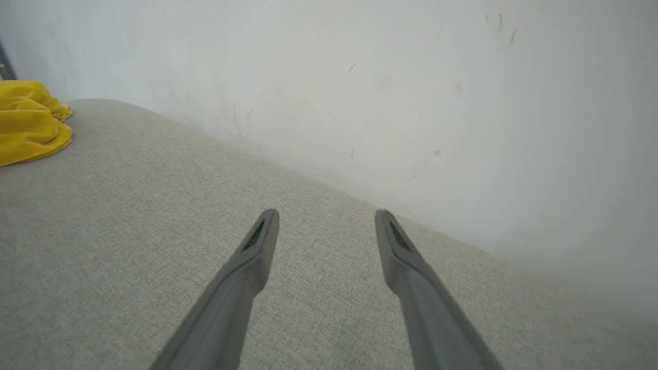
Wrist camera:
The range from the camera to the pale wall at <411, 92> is 31.6cm.
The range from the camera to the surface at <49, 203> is 20.3cm.
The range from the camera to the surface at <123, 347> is 12.9cm.
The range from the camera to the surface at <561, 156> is 26.6cm.
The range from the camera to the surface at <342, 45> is 33.4cm.
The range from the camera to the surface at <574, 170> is 26.5cm.
